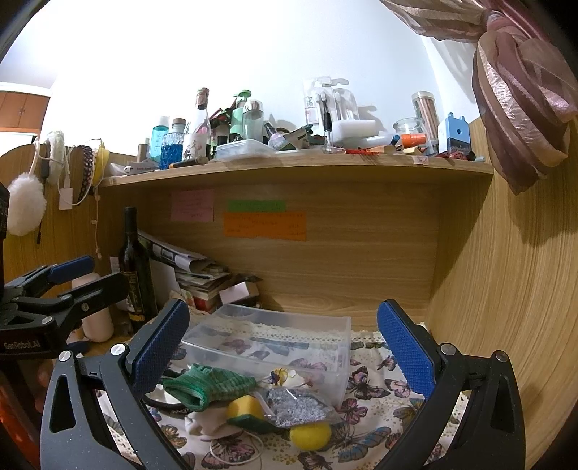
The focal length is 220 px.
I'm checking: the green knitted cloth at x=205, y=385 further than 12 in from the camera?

no

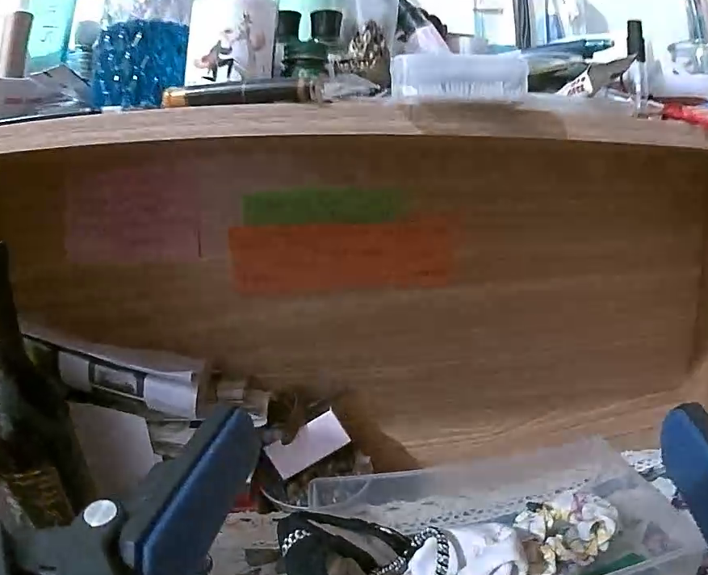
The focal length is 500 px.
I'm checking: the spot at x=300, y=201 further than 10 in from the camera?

yes

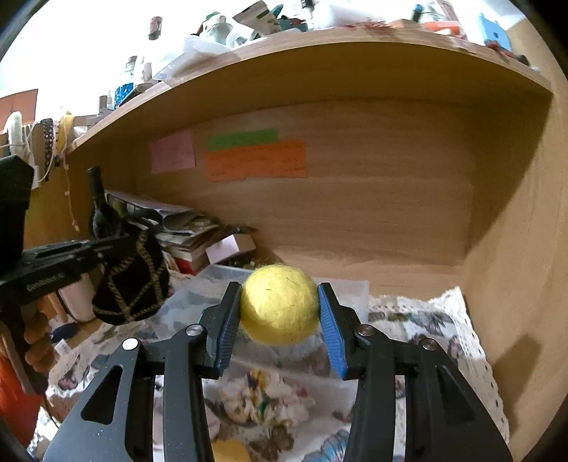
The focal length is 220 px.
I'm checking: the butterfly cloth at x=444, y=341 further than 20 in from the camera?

no

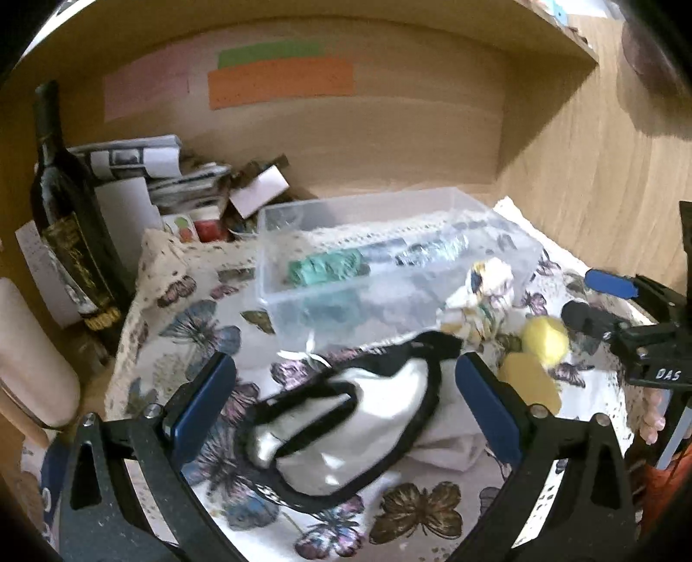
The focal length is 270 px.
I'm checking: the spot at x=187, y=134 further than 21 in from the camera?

no

